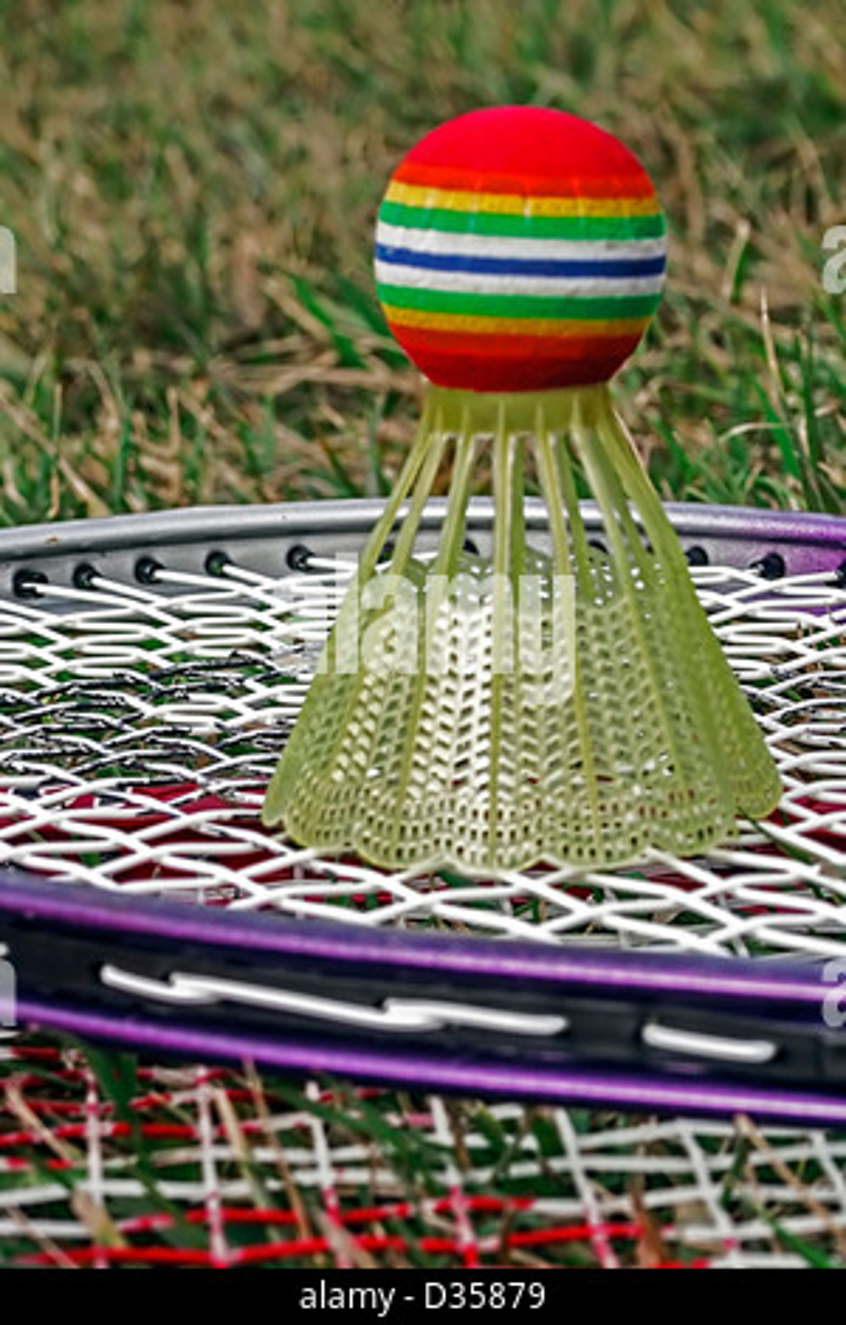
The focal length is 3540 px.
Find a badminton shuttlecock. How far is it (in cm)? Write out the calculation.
Position in the image: (534, 621)
Edges: (523, 108), (523, 864)
Apparent size = 864 − 108 = 756 px
Physical size ≈ 9.7 cm
Depth = focal length × physical size ÷ apparent size = 3540 × 9.7 ÷ 756 = 45.4 cm
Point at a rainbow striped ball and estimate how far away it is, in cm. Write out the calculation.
Position in the image: (520, 252)
Edges: (384, 311), (652, 193)
Apparent size = √((652 − 384)² + (311 − 193)²) = 293 px
Physical size ≈ 3.6 cm
Depth = focal length × physical size ÷ apparent size = 3540 × 3.6 ÷ 293 = 43.5 cm
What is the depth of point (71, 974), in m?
0.404
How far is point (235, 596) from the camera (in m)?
0.551
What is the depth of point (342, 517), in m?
0.564
